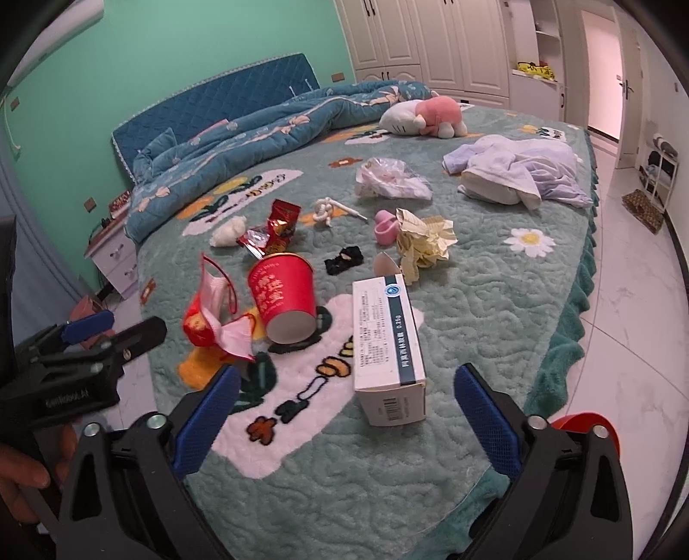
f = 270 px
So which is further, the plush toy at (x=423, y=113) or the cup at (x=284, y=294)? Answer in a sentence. Of the plush toy at (x=423, y=113) and the cup at (x=284, y=294), the more remote from the camera is the plush toy.
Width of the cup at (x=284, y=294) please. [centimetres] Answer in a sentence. A gripper closing on the cup at (x=284, y=294) needs an opening of about 6.1 centimetres.
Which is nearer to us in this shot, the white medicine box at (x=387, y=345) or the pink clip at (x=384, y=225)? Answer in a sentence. In the comparison between the white medicine box at (x=387, y=345) and the pink clip at (x=384, y=225), the closer to the camera is the white medicine box.
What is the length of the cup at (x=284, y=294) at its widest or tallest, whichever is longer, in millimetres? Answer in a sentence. The object referred to as the cup at (x=284, y=294) is roughly 97 millimetres long.
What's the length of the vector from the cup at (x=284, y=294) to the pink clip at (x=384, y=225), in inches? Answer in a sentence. The real-world distance between the cup at (x=284, y=294) and the pink clip at (x=384, y=225) is approximately 7.3 inches.
